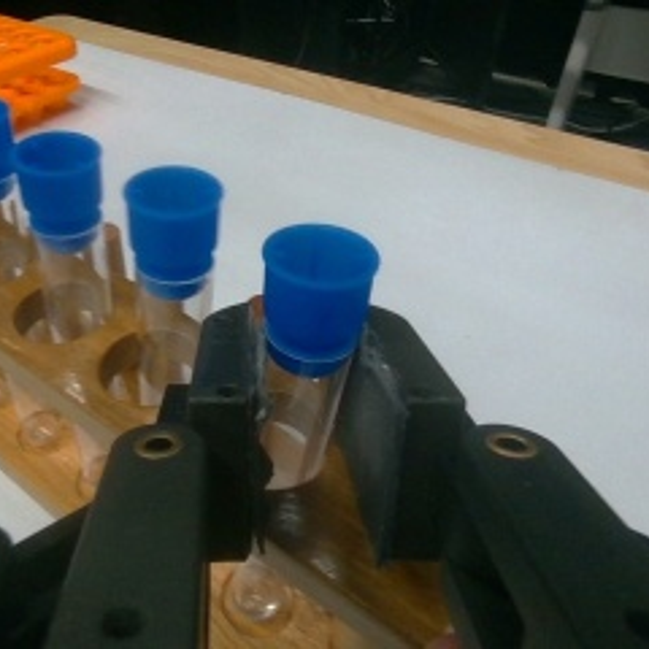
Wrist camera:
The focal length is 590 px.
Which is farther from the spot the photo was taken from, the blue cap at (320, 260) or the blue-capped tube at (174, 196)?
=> the blue-capped tube
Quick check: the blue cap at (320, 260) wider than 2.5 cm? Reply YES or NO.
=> NO
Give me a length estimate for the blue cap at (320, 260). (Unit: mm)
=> ~20 mm
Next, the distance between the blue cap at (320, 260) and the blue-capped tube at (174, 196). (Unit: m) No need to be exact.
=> ~0.03 m
